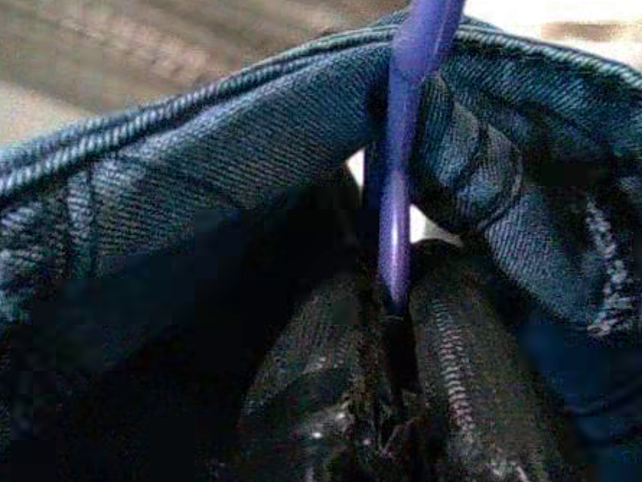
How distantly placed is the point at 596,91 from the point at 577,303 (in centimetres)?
3.6

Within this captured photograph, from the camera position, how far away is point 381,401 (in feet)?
0.206

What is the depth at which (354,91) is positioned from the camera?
0.083 meters

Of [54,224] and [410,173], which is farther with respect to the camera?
[410,173]

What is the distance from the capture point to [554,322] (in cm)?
10.4

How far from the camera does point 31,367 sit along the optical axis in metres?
0.088

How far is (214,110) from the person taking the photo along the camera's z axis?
72 millimetres

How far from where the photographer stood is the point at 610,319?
0.099 m

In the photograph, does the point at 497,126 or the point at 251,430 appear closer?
the point at 251,430

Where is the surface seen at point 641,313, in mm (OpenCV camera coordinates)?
(55, 12, 98)

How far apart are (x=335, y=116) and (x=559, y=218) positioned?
0.135ft

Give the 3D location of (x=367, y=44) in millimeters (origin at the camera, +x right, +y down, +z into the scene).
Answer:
(7, -28, 82)

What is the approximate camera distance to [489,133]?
0.089 meters

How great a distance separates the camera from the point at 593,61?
84 millimetres

